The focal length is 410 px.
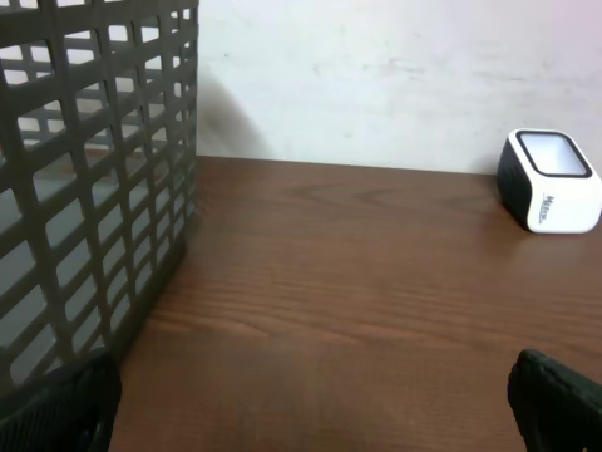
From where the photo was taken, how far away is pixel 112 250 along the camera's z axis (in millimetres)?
271

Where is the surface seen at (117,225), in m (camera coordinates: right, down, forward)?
(-0.110, 0.000, 0.246)

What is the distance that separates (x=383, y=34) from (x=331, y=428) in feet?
1.47

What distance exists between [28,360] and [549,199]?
474 millimetres

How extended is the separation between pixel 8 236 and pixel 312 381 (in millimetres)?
209

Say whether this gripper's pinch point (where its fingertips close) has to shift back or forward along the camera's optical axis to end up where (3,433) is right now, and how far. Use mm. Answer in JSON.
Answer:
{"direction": "back", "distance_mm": 33}

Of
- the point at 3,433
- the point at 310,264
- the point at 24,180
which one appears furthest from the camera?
the point at 310,264

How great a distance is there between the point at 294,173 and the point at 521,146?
0.947ft

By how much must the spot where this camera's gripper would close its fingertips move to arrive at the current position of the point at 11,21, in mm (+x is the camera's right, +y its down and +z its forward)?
(-100, -103, 45)

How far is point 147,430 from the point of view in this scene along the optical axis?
256 millimetres

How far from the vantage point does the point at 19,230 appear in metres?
0.16

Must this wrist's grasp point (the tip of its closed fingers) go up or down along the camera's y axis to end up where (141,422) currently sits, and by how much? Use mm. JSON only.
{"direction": "down", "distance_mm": 91}

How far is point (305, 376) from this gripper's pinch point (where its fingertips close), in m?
0.21

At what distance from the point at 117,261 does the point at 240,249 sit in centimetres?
17.6

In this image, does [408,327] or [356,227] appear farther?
[356,227]

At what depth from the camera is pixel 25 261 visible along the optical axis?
0.579ft

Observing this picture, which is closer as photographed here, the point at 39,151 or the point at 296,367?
the point at 39,151

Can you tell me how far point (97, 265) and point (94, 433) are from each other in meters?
0.15

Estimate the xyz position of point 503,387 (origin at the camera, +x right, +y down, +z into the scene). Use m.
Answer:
(0.146, 0.117, 0.287)

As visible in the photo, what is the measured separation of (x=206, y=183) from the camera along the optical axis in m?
0.54

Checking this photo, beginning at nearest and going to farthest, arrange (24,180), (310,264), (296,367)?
(24,180)
(296,367)
(310,264)

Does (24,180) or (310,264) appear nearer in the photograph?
(24,180)

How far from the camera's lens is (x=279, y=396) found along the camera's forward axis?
0.28 metres

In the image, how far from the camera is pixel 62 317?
0.20 meters

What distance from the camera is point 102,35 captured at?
19.4 centimetres

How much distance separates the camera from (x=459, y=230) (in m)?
0.46

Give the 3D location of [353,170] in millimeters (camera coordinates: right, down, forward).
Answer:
(77, -81, 594)
